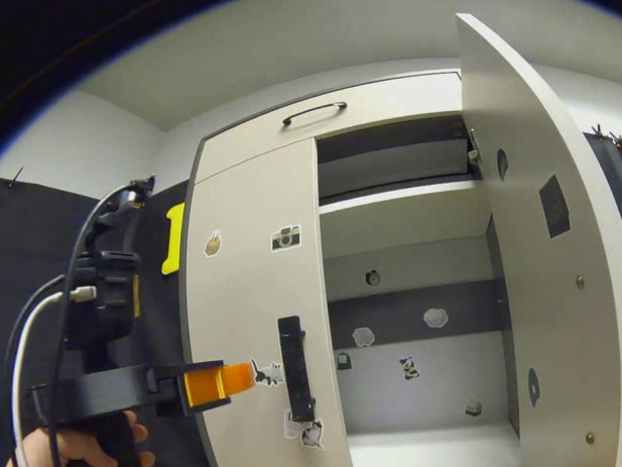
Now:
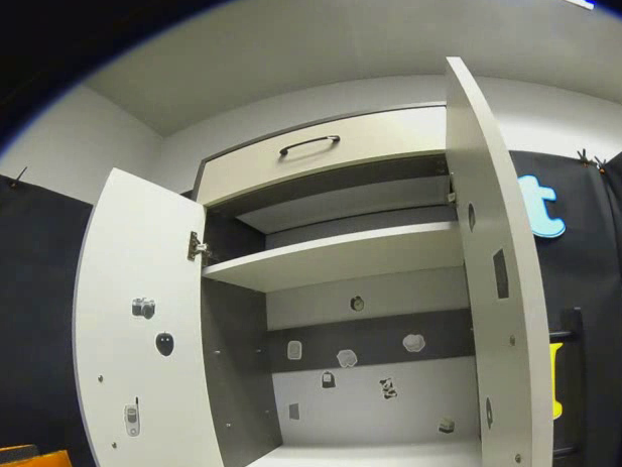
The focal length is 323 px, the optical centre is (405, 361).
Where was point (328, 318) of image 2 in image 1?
[341, 294]
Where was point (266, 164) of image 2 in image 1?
[269, 135]
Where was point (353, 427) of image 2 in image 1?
[372, 412]
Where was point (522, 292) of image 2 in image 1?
[595, 214]
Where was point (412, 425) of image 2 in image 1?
[436, 408]
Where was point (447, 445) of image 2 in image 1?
[475, 429]
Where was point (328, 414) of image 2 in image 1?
[343, 398]
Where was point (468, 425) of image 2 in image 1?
[498, 406]
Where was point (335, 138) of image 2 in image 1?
[341, 104]
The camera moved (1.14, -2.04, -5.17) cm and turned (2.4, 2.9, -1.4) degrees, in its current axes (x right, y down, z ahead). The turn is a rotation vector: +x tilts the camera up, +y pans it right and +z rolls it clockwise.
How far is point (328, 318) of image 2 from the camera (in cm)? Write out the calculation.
Match in image 1: (341, 294)
Lens distortion: too large to triangulate
Depth ≈ 63.4 cm
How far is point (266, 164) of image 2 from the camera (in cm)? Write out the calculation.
Match in image 1: (269, 135)
Lens distortion: too large to triangulate
Depth ≈ 41.1 cm
